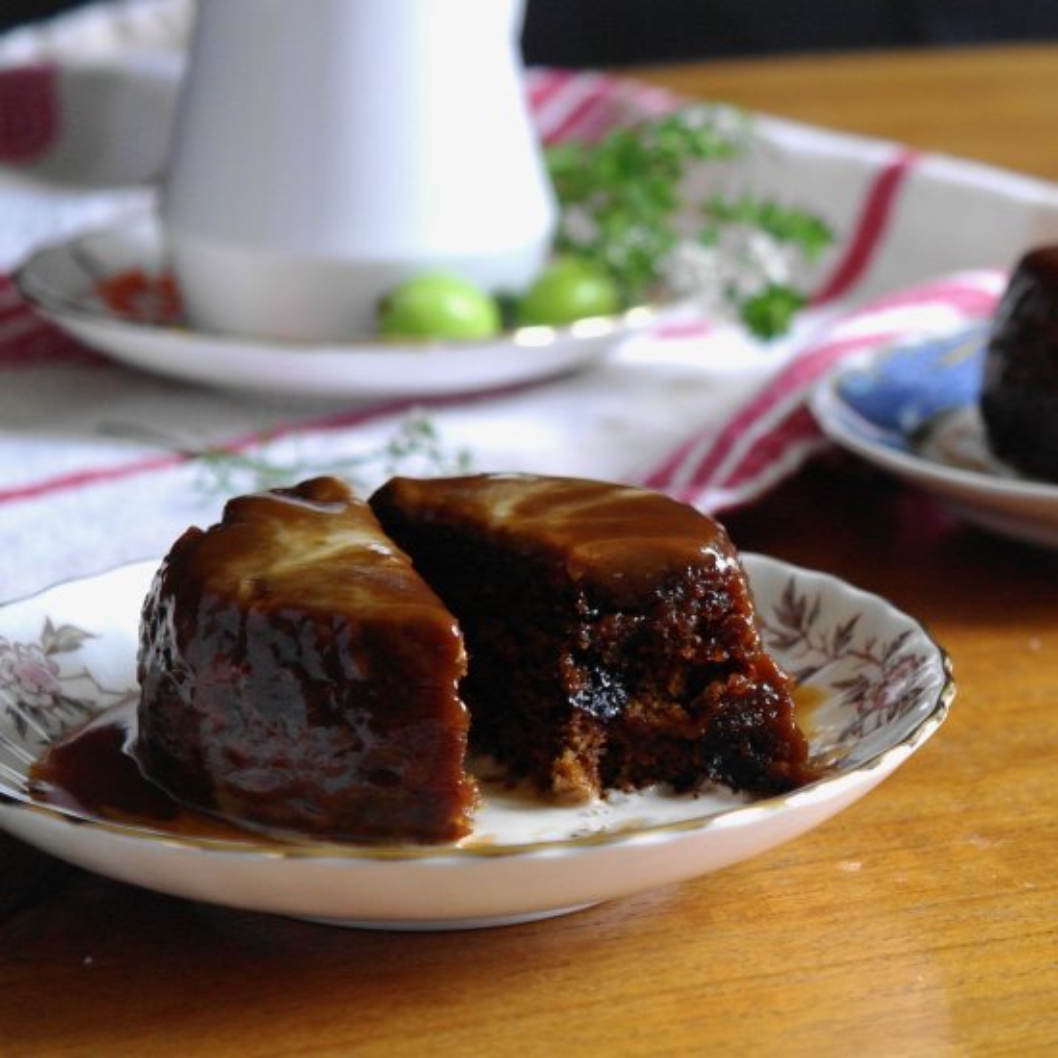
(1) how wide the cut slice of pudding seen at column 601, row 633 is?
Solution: Around 0.048 m, I'd say.
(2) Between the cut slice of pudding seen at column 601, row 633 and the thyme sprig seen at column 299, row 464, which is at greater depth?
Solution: The thyme sprig is the more distant one.
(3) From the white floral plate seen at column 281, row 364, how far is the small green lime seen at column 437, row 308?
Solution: 0.035 m
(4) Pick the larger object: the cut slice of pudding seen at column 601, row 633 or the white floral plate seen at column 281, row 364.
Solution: The white floral plate comes out bigger.
